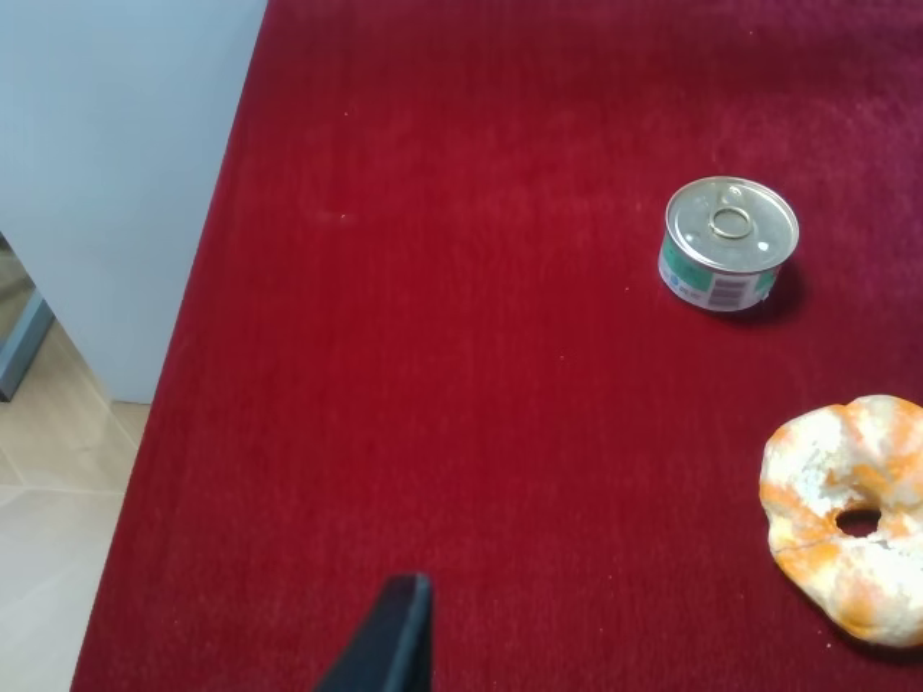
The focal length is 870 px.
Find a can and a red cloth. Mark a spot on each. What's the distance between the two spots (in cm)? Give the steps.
Can: pixel (730, 242), depth ≈ 43.4 cm
Red cloth: pixel (434, 361), depth ≈ 43.3 cm
Offset across the image ≈ 15.7 cm
Depth offset = 43.4 - 43.3 = 0.1 cm
Distance = sqrt(offset across the image^2 + depth offset^2) = sqrt(15.7^2 + 0.1^2) = 15.7 cm
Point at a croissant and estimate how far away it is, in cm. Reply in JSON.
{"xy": [851, 512], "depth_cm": 38.0}
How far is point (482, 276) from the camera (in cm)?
46.6
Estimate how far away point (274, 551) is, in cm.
37.5
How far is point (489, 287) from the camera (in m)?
0.46
